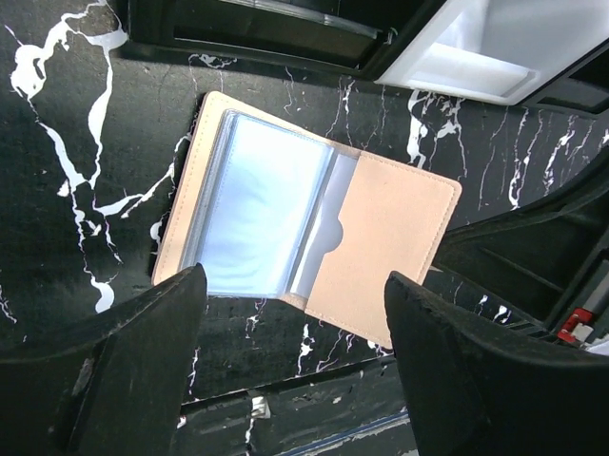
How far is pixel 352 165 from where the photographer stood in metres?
0.214

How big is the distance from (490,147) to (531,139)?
0.181 feet

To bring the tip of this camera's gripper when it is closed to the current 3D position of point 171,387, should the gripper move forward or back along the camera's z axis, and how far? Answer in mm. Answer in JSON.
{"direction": "back", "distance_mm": 37}

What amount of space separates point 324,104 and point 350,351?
0.187 m

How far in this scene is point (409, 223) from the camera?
0.207 m

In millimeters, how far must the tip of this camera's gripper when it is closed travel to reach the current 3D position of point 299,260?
75

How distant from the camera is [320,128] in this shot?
0.725 feet

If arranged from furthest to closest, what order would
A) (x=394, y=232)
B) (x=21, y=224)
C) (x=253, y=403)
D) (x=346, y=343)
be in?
(x=346, y=343)
(x=253, y=403)
(x=394, y=232)
(x=21, y=224)

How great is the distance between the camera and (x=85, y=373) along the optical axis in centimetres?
6.8

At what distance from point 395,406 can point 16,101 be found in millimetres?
362

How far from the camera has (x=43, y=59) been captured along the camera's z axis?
0.493 feet

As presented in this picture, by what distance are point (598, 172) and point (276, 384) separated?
9.32 inches

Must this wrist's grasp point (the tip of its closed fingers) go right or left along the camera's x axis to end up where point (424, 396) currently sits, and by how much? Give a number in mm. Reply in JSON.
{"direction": "right", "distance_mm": 37}

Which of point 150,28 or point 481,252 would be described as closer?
point 150,28

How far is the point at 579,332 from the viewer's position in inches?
7.44

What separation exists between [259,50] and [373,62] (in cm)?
5.7

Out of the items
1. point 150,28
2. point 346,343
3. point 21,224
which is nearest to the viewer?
point 150,28

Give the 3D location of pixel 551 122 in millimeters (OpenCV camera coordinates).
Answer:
(228, -98, 331)

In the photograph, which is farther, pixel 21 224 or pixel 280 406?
pixel 280 406

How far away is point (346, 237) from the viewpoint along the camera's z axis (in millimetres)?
217

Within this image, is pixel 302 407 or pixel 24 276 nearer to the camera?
pixel 24 276

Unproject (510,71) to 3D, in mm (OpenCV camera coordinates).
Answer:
(127, -95, 220)

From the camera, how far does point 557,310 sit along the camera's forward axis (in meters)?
0.198

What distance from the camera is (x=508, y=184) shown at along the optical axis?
327 millimetres

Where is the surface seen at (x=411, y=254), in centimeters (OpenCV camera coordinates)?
(6.4, 1.3, 20.8)

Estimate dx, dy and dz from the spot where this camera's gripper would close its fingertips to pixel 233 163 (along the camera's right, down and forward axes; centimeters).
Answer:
(-3.1, -5.3, 4.2)

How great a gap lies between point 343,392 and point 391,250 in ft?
0.517
